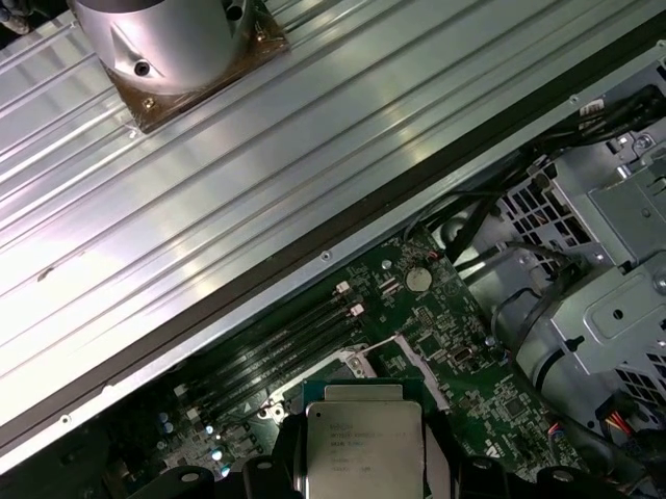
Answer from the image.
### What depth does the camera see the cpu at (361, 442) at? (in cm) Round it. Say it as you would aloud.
fifteen centimetres

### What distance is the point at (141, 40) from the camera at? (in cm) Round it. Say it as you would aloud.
thirty-two centimetres

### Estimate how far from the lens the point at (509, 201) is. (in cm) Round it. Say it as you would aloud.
thirty-two centimetres

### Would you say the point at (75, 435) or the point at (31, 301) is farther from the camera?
the point at (31, 301)

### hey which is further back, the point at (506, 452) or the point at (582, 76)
the point at (506, 452)

